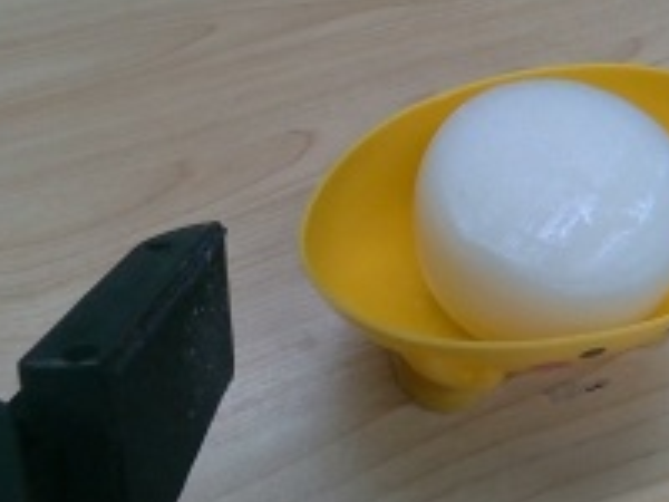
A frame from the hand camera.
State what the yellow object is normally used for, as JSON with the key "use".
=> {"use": "holding something, such as an egg, upright"}
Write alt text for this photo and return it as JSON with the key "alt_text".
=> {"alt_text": "A smooth white rounded object sits in a yellow cup on a light wood-grain surface, with a black gripper finger at the lower left."}
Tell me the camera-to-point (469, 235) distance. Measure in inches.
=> About 6.2 in from the camera.
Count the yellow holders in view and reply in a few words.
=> One yellow holder.
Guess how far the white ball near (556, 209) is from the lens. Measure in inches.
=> I'd say 6.0 in.
